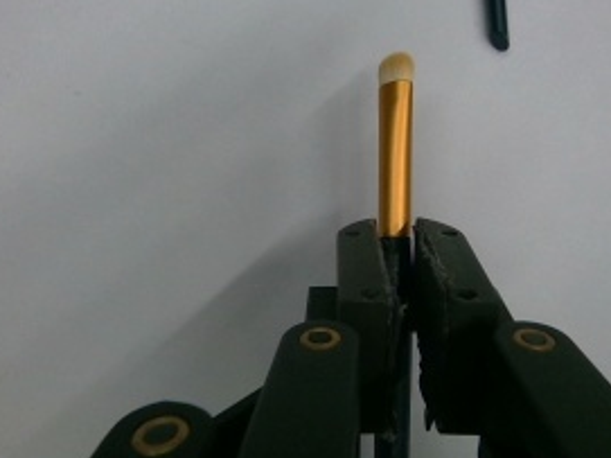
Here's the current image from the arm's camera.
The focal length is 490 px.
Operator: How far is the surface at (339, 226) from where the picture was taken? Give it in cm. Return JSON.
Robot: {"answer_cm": 12.7}
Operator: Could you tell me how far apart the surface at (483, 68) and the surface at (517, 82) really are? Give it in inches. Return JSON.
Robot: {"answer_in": 0.4}
